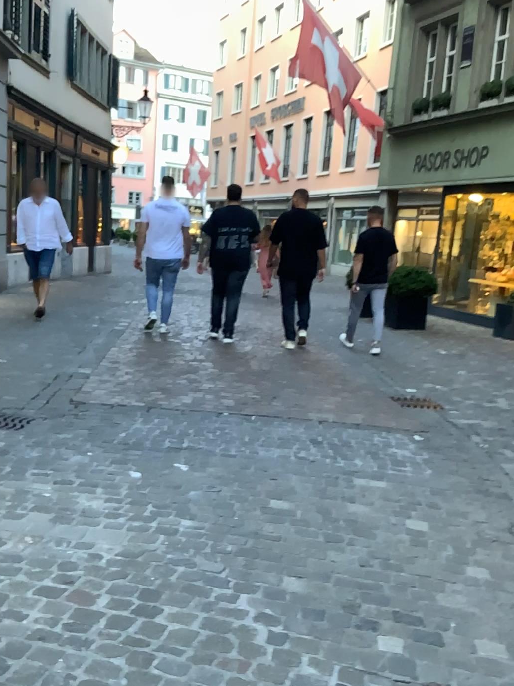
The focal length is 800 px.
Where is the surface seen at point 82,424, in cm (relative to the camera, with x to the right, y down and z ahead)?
(-105, 49, 475)

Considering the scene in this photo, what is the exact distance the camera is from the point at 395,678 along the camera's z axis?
228cm

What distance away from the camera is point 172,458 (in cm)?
423

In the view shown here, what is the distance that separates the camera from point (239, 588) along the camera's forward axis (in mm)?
2747

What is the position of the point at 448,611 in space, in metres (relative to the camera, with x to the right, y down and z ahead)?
(0.67, 0.94, 2.76)

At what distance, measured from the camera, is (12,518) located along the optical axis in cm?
322

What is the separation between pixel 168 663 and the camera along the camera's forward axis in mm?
2216

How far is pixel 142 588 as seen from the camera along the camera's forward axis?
2.67 m

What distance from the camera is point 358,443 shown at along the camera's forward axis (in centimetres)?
490

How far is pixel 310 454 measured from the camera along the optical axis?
4555 mm

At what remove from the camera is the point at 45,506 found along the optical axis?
3.37 m

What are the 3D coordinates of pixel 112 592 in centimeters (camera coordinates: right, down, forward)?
(-48, 83, 262)
